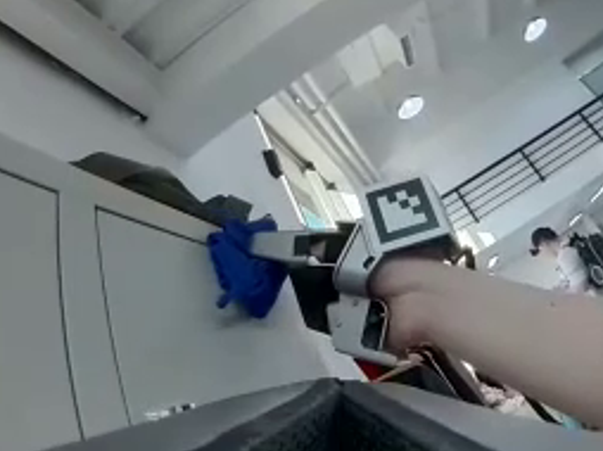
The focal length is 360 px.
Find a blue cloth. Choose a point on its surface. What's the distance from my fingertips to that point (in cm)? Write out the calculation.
Where the fingertips would meet: pixel (362, 376), depth: about 11.0 cm
Blue cloth: pixel (245, 269), depth: about 33.9 cm
Forward = object depth - fingertip depth = 33.9 - 11.0 = 22.9 cm
Right of the fingertips: about -9.7 cm
Down from the fingertips: about 0.2 cm
Straight-line distance = sqrt(forward^2 + right^2 + down^2) = sqrt(22.9^2 + (-9.7)^2 + 0.2^2) = 24.9 cm
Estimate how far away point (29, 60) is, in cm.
79.1
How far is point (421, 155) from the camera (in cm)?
661.1
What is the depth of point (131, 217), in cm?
26.8
